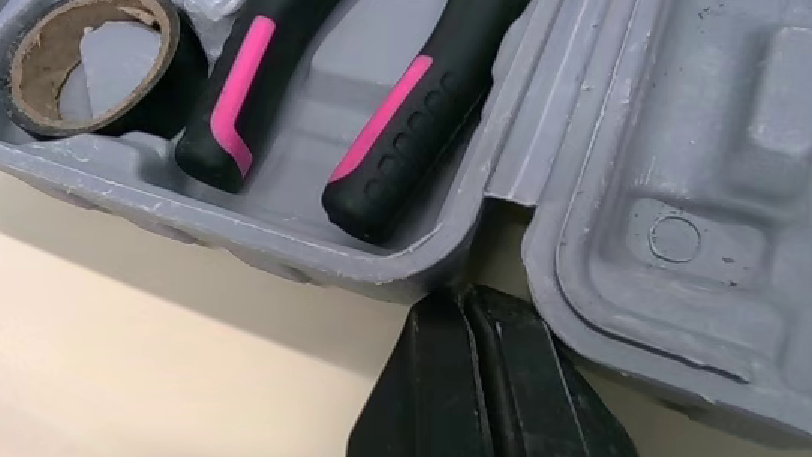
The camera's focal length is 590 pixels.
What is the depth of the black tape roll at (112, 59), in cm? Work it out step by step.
True size ≈ 4.4 cm
Edges: (6, 59), (205, 59)
Size in pixels = 205 - 6 = 199 px
Distance from the camera = focal length × true size / size in pixels = 590 × 4.4 / 199 = 13.0 cm
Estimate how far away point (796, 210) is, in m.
0.090
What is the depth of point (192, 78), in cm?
12.1
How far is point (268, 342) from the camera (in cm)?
10.2
